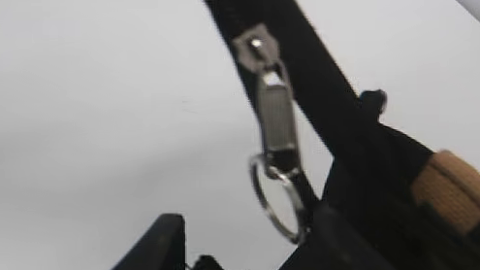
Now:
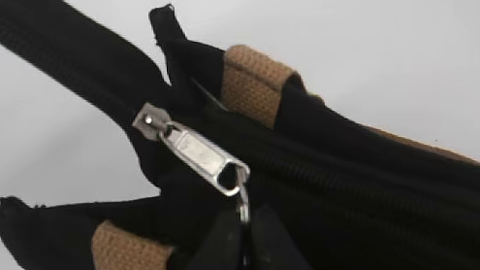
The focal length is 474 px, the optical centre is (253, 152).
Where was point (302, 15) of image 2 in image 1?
[418, 105]
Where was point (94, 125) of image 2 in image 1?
[188, 151]
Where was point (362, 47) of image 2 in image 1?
[475, 156]
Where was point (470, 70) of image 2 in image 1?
out of view
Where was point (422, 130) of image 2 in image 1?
out of view
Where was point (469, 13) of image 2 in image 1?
out of view
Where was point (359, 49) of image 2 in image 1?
[471, 157]
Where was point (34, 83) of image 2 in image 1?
[138, 91]
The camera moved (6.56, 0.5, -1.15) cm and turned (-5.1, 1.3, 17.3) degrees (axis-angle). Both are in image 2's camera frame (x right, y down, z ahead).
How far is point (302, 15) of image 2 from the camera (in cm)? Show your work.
Match in image 1: (418, 105)
Lens distortion: small
Corrected for the turn = (418, 105) rotated by (5.1, -1.3, -17.3) degrees = (381, 17)
Shift in x = 381 − 302 = 79 px
Pixels from centre = 381 − 253 = 128 px
Depth = (focal length × move right − pixels from centre × move ahead) / shift = (474 × 6.56 − 128 × (-1.15)) / 79 = (3109.44 − (-147.2)) / 79 = 3256.64 / 79 = 41.2 cm
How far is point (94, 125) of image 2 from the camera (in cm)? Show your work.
Match in image 1: (188, 151)
Lens distortion: small
Corrected for the turn = (188, 151) rotated by (5.1, -1.3, -17.3) degrees = (173, 130)
Shift in x = 173 − 94 = 79 px
Pixels from centre = 173 − 253 = -80 px
Depth = (focal length × move right − pixels from centre × move ahead) / shift = (474 × 6.56 − (-80) × (-1.15)) / 79 = (3109.44 − 92) / 79 = 3017.44 / 79 = 38.2 cm
